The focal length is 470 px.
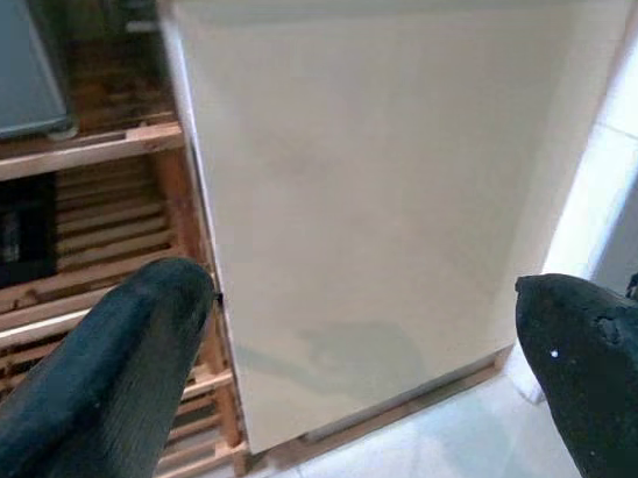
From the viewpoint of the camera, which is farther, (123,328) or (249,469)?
(249,469)

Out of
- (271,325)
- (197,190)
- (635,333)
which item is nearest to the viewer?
(635,333)

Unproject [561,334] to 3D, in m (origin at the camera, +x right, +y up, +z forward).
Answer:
(0.043, -0.017, 0.083)

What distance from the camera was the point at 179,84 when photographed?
0.385m

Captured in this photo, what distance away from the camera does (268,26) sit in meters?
0.381

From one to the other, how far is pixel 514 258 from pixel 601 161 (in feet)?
0.605

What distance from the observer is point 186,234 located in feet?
1.675

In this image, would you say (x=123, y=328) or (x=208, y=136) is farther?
(x=208, y=136)

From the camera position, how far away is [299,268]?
550mm

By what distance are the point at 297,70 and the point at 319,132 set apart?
0.066m

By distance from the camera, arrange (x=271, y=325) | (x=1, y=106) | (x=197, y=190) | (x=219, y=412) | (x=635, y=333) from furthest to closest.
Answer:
(x=219, y=412)
(x=271, y=325)
(x=197, y=190)
(x=1, y=106)
(x=635, y=333)

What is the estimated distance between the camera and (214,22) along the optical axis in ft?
1.197

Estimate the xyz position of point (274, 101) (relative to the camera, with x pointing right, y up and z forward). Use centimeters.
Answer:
(-4.0, 12.2, 42.1)

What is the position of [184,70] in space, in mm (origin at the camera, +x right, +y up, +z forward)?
(-107, 135, 377)

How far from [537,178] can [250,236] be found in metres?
0.407

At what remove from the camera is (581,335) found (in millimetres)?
77

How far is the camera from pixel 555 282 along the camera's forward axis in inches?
3.55

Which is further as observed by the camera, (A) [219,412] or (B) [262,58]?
(A) [219,412]

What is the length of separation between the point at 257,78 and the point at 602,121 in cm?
47.1

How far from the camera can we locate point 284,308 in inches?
22.94

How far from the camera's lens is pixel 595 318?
75 mm

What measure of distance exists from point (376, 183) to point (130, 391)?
1.543 ft
